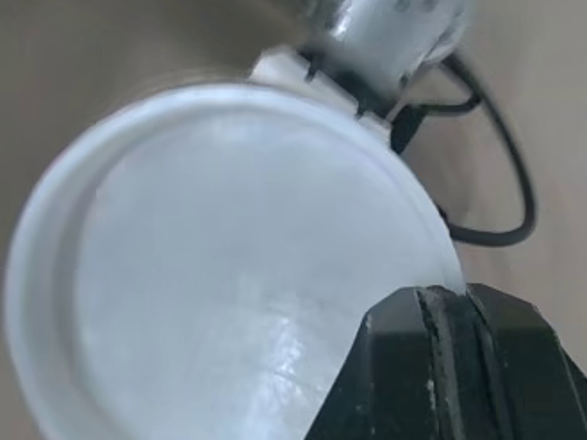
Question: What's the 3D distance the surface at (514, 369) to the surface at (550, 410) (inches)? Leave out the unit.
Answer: 0.2

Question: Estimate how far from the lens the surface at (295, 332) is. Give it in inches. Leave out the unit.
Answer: 4.4

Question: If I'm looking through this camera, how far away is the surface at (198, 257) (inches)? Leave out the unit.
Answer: 4.4

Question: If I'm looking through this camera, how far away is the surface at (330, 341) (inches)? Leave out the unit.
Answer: 4.3

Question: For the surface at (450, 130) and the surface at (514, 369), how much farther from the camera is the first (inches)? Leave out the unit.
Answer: 11.8

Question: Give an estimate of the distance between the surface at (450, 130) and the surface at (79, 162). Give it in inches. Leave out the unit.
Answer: 11.3

